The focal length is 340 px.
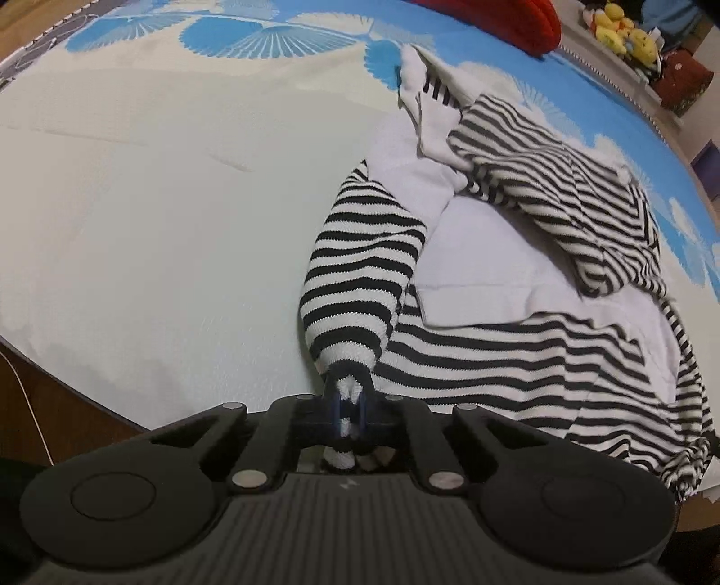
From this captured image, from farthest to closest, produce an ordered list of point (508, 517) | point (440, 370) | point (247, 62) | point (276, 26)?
point (276, 26)
point (247, 62)
point (440, 370)
point (508, 517)

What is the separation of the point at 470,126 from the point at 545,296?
7.03 inches

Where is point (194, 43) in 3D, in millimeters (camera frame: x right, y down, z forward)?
(-222, -364, 329)

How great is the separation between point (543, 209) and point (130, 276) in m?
0.332

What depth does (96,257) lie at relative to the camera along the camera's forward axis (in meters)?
0.190

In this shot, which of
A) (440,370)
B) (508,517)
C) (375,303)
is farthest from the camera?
(440,370)

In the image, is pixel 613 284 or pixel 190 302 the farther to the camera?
pixel 613 284

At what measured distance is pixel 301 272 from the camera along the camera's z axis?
21.9cm

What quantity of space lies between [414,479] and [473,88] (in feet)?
1.334

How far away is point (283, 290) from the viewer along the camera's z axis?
0.692 feet

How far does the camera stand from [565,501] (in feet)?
0.151

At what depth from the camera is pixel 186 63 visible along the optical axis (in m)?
0.303

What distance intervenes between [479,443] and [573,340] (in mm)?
209

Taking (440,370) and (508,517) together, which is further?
(440,370)

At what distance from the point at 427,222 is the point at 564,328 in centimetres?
13.9

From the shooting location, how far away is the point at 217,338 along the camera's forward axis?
0.189 m

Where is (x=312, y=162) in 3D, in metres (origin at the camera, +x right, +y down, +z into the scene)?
(-0.033, -0.116, 0.264)

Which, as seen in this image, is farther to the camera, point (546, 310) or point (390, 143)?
point (390, 143)

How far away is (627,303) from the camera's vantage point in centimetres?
28.1

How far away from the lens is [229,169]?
0.244 m

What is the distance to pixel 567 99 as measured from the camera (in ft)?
1.755

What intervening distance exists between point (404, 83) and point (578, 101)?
57.1cm

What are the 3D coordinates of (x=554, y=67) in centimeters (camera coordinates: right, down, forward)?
(57.5, -65.9, 64.0)
